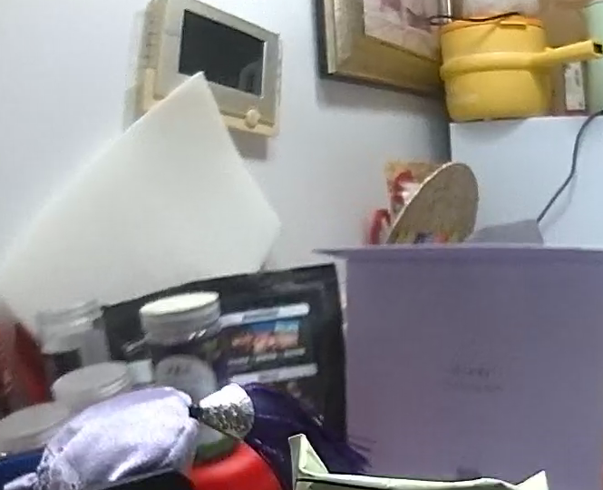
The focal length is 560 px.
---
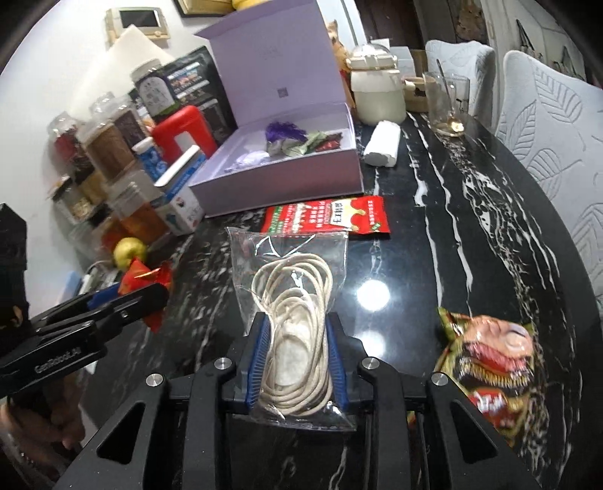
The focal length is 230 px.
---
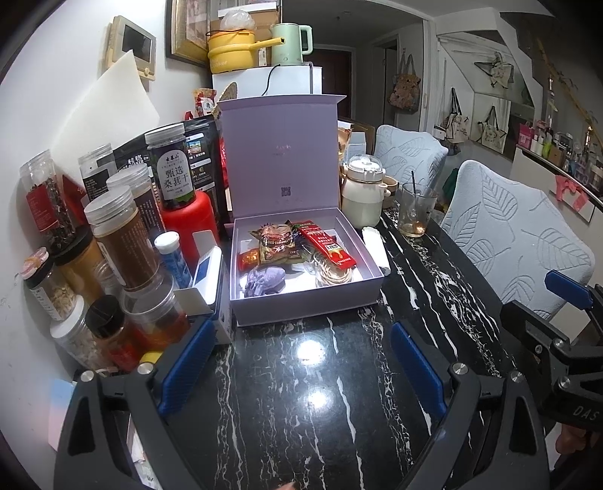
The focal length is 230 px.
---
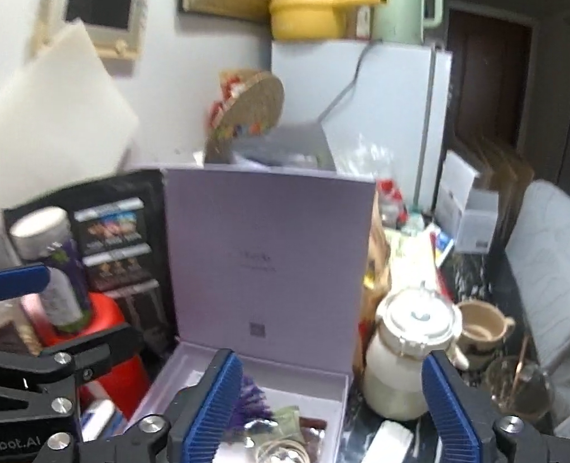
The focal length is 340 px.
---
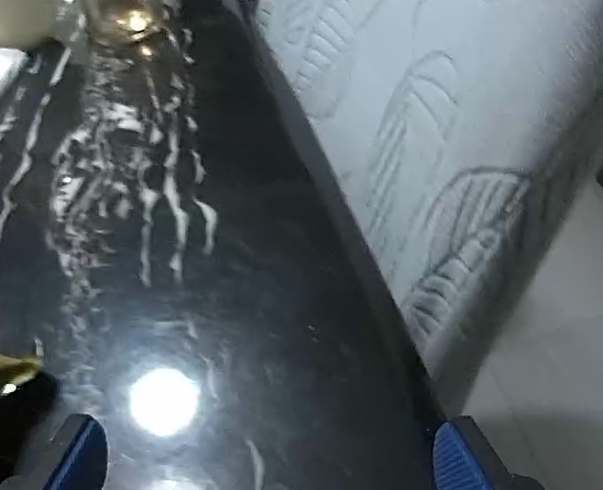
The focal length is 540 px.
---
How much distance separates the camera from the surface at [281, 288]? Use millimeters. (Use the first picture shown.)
499mm.
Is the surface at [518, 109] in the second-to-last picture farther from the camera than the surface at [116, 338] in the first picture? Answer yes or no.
Yes.
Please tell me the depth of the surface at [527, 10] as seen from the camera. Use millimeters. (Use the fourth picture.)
2154mm.
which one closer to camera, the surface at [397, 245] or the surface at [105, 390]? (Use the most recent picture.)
The surface at [105, 390].
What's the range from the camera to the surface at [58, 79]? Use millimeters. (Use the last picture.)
405mm.
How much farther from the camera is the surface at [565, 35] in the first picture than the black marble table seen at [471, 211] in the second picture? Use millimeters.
877mm.
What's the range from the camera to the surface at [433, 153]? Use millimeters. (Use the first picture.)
1224mm.
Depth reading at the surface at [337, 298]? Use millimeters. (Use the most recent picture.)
224mm.
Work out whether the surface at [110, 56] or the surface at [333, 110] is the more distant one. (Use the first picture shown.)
The surface at [333, 110].
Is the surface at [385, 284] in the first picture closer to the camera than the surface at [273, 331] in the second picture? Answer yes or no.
No.
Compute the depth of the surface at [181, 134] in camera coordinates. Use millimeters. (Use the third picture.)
248mm.
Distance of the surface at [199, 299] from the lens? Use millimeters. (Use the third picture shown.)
234mm.
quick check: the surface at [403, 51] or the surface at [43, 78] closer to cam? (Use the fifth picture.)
The surface at [403, 51].
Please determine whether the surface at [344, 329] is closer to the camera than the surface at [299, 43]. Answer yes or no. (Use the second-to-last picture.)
Yes.
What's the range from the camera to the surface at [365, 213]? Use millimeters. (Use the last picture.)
336mm.
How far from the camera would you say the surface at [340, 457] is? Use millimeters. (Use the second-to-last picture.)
317mm.
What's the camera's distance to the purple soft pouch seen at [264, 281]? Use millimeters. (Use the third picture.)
351mm.
